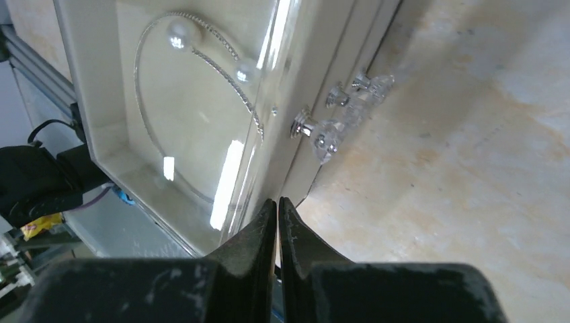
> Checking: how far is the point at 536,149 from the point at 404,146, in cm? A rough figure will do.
6 cm
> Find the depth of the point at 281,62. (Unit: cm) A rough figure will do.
10 cm
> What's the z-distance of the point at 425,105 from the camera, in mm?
165 mm
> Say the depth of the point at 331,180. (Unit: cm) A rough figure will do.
23 cm
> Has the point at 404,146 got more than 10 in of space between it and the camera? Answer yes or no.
no
